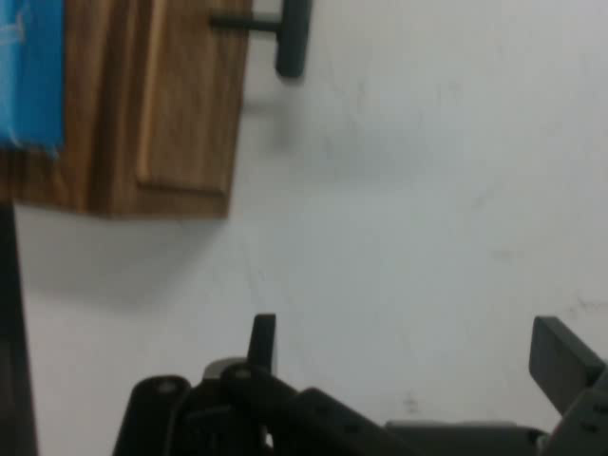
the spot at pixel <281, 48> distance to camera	30.4 cm.
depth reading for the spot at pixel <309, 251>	38.2 cm.
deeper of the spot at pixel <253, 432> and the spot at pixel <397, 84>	The spot at pixel <397, 84>.
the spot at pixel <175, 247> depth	40.8 cm.
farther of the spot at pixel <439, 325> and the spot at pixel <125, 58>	The spot at pixel <439, 325>.
